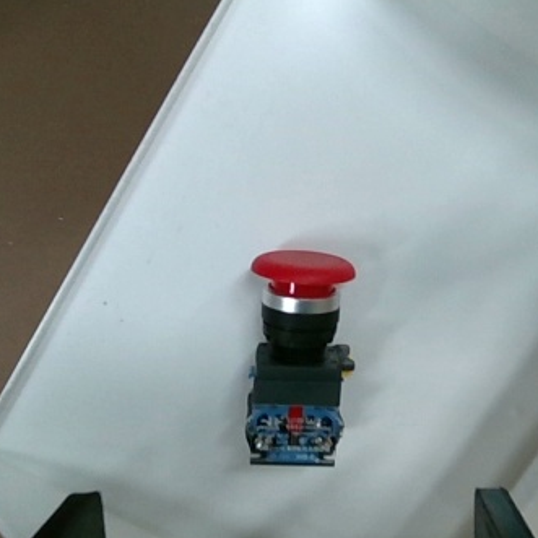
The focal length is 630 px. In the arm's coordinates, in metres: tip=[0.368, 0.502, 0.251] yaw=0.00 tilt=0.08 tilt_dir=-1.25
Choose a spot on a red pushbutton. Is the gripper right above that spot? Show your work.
Red pushbutton: at (299, 273)
Where the gripper would land: (294, 398)
Offset right in the image ≈ 0.003 m
Offset up in the image ≈ 0.046 m
Image right, in the arm's axes = (cos(yaw), sin(yaw)) = (cos(0.00), sin(0.00)) = (1.000, 0.000)
Image up, in the arm's axes = (-sin(yaw), cos(yaw)) = (0.000, 1.000)
Move = offset right · image right + offset up · image up = 0.003 · (1.000, 0.000) + 0.046 · (0.000, 1.000) = (0.003, 0.046) m
New position = tip + move = (0.368, 0.502) + (0.003, 0.046) = (0.371, 0.548) m
Distance to move = √(0.003² + 0.046²) = 0.046 m
Lined up (within 0.02 m)? 0.046 ≥ 0.02, so no
